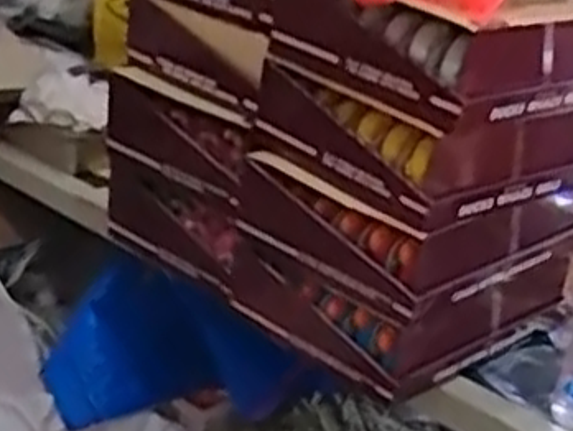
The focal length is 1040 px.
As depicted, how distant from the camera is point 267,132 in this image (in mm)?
1260

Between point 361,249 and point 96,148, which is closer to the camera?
point 361,249

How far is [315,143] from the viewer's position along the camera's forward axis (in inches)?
47.59

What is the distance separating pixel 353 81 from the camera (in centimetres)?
116.4

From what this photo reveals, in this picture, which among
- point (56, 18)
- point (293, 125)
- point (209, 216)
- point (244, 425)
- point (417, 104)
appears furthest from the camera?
point (56, 18)

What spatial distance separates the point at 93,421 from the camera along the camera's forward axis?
1.617 meters

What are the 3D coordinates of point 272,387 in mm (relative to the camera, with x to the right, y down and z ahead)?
(-24, 293, 1752)

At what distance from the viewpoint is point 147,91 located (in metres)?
1.461

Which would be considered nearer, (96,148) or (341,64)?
(341,64)

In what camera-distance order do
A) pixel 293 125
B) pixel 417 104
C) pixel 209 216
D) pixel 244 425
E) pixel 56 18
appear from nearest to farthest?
pixel 417 104 → pixel 293 125 → pixel 209 216 → pixel 244 425 → pixel 56 18

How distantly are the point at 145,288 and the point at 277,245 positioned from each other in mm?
578

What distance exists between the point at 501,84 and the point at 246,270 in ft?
1.267

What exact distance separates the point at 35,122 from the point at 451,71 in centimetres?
96.1

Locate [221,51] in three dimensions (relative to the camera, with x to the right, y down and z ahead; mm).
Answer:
(-81, -203, 1321)

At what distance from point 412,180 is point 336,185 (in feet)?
0.338

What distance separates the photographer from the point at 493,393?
124.4cm

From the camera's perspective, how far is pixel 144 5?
1.454 meters

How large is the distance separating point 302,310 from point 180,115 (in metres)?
0.333

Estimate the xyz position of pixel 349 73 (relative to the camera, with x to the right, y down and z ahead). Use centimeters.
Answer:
(7.0, -15.6, 116.4)

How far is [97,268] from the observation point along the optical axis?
1800 millimetres

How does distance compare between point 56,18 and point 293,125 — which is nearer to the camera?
point 293,125

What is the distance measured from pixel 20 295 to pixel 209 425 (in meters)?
0.538

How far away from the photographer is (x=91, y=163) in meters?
1.748
